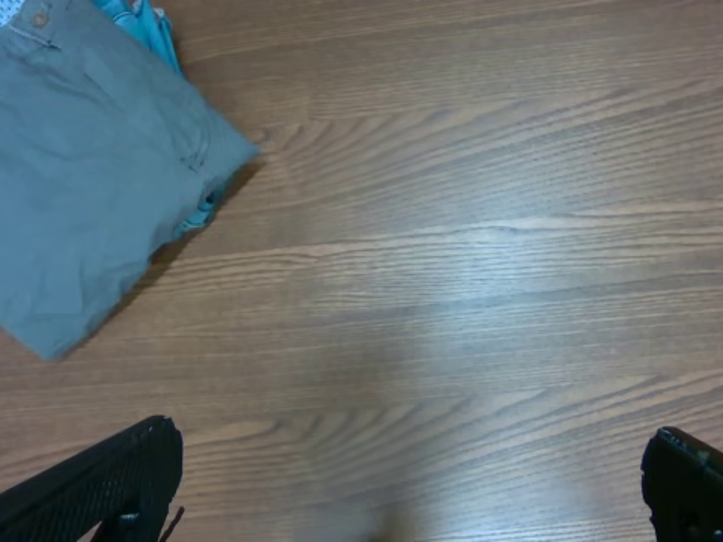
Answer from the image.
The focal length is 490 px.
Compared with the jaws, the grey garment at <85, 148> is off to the left.
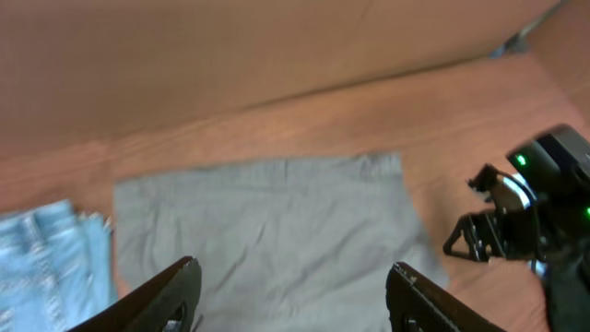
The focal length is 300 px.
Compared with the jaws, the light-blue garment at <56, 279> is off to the left.
